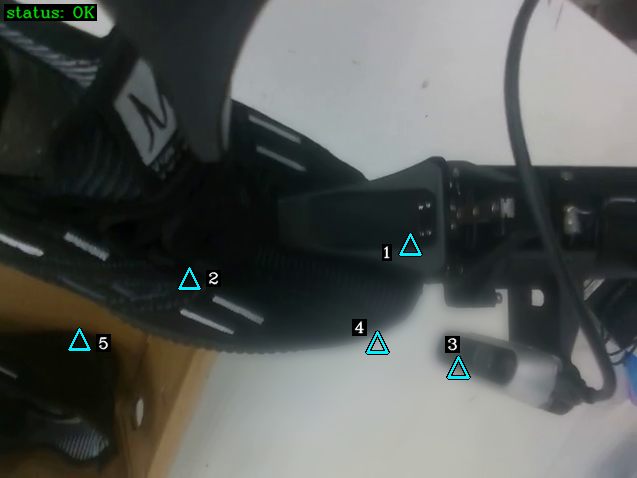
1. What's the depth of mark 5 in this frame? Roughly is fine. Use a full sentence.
The z-distance from the camera to mark 5 is 494 millimeters.
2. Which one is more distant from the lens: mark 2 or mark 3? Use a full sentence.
Checking mark 2 against mark 3, the farther from the camera turns out to be mark 3.
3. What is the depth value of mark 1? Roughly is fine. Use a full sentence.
The estimated depth of mark 1 from the camera is 260 millimeters.
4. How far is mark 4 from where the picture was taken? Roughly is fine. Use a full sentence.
The z-distance from the camera to mark 4 is 677 millimeters.
